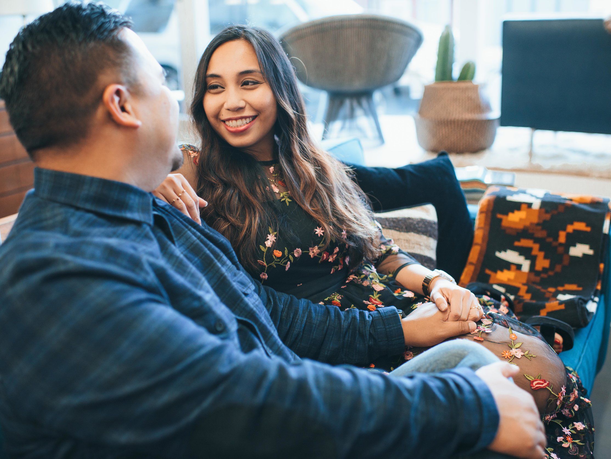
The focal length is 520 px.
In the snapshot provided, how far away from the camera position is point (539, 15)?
9.71 ft

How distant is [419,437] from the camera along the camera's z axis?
2.23 feet

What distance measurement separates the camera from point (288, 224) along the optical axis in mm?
1273

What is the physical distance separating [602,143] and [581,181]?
67 centimetres

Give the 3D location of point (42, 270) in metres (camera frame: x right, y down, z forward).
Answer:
(-0.30, 0.05, 0.59)

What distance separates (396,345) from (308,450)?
510mm

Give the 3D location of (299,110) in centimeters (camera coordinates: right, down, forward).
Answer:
(-2, -32, 142)

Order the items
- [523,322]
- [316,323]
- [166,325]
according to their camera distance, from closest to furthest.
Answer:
[166,325], [316,323], [523,322]

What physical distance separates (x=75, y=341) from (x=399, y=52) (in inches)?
124

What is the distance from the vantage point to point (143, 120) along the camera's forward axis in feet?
2.53

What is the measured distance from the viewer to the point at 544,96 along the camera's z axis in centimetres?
293

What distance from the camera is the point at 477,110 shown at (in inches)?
122

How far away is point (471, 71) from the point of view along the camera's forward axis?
10.3ft

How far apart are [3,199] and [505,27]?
3.29 m

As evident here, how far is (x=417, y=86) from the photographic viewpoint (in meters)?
4.31

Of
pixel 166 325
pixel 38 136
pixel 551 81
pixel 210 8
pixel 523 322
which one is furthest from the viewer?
pixel 210 8

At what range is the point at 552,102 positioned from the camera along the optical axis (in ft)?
9.60

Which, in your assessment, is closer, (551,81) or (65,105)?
(65,105)

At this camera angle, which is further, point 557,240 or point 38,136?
point 557,240

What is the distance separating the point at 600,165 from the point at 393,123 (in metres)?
1.94

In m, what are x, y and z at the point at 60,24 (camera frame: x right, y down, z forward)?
(-0.34, -0.28, 0.72)

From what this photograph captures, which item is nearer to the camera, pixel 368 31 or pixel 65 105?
pixel 65 105

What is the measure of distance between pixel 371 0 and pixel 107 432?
4209 millimetres
